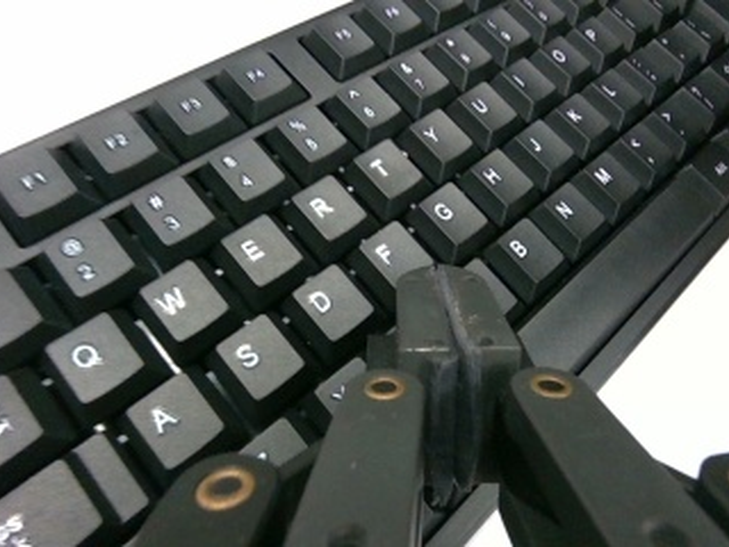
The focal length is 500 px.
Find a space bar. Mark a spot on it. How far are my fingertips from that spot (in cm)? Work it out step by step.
Where the fingertips would meet: pixel (438, 306), depth ≈ 11.4 cm
Space bar: pixel (588, 308), depth ≈ 12.2 cm
Ahead = object depth - fingertip depth = 12.2 - 11.4 = 0.8 cm
Right of the fingertips ≈ 3.8 cm
Down from the fingertips ≈ 0.1 cm
Straight-line distance = √(ahead² + right² + down²) = √(0.8² + 3.8² + 0.1²) = 3.9 cm
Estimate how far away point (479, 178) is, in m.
0.128
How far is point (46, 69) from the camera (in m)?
0.143
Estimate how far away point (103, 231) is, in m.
0.103
